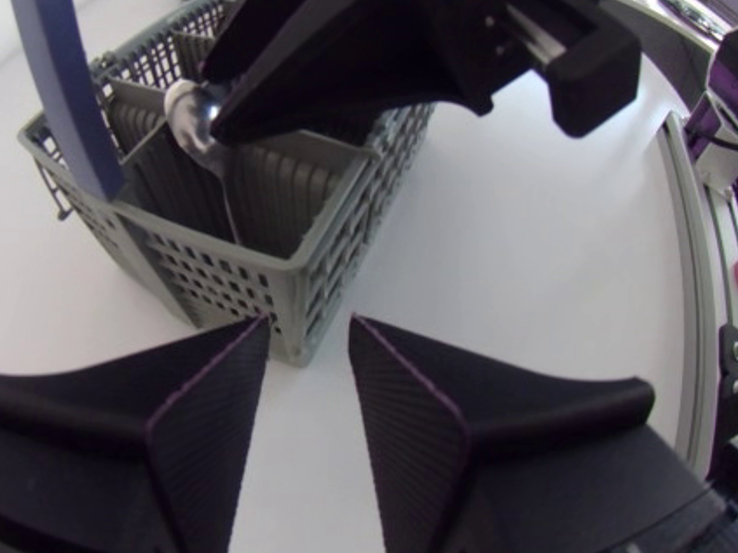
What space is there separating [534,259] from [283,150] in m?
0.188

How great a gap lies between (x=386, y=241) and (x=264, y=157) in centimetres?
11.5

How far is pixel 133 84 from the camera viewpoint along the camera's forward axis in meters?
0.145

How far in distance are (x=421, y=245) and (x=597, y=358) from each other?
0.469ft

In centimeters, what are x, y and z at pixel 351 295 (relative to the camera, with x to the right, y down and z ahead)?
(-1.0, 1.1, 23.1)

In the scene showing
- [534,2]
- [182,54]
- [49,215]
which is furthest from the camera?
[49,215]

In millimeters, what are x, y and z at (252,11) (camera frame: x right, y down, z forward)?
(-39, -93, 112)

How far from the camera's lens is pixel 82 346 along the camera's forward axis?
192 mm

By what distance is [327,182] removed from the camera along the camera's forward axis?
6.01 inches

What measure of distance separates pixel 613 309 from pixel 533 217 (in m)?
0.092

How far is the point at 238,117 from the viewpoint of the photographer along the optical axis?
109mm

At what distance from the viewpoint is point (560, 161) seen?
310 mm

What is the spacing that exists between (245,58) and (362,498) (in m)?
0.205

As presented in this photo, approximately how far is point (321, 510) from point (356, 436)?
0.140ft

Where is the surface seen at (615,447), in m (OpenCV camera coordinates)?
(0.034, 0.024, 0.043)

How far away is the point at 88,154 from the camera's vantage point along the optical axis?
94 millimetres

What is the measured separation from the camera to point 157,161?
146 millimetres

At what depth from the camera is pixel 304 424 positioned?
0.193 m

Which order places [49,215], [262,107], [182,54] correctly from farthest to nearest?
[49,215] > [182,54] > [262,107]

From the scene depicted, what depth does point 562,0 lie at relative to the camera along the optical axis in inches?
2.46

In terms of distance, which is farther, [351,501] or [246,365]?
[351,501]

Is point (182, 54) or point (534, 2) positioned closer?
point (534, 2)

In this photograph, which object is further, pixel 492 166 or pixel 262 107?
pixel 492 166
